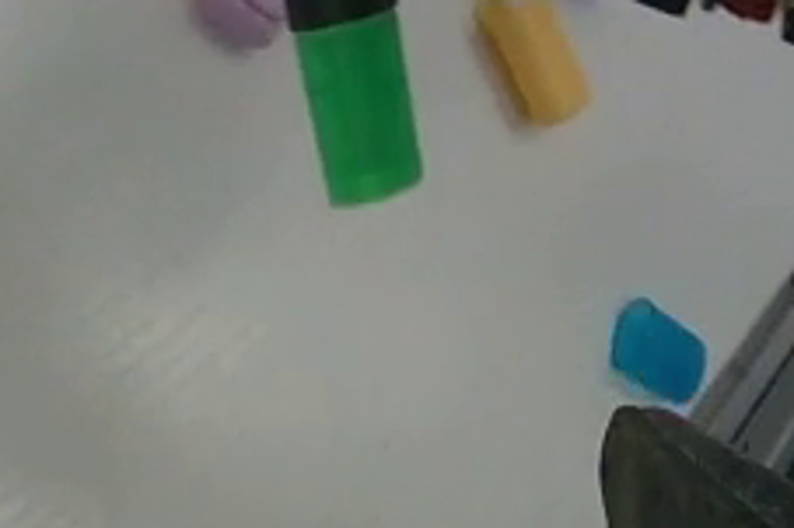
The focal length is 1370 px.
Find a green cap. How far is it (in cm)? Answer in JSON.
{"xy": [355, 64], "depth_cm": 22.6}
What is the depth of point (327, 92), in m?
0.228
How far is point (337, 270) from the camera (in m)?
0.387
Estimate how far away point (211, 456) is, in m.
0.351
